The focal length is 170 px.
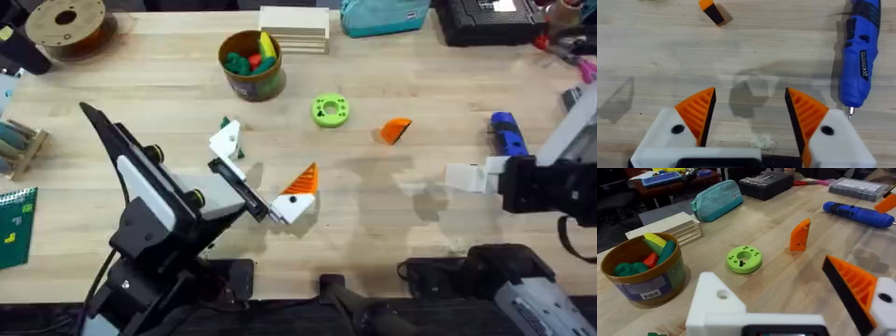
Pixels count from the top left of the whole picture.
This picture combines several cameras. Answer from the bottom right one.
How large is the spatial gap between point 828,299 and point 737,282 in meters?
0.188

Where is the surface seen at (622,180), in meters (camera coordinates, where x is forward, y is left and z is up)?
(2.469, 1.782, 1.059)

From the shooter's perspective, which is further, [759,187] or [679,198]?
[679,198]

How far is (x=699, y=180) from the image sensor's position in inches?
56.40

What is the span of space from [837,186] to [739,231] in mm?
498

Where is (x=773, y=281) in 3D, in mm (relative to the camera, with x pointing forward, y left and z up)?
(380, -63, -61)

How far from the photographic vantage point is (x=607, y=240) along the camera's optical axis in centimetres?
209.5

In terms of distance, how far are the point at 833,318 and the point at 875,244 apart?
28.8 cm

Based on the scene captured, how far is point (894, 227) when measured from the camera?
0.514m

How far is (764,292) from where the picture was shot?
1.172 ft

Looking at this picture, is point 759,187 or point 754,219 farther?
point 759,187

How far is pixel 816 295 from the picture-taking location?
344 mm

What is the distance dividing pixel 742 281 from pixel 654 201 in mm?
2621

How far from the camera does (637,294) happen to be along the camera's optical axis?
31.0cm

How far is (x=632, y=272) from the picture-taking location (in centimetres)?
32.1

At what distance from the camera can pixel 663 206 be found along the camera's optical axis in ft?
4.837

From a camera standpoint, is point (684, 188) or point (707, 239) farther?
point (684, 188)
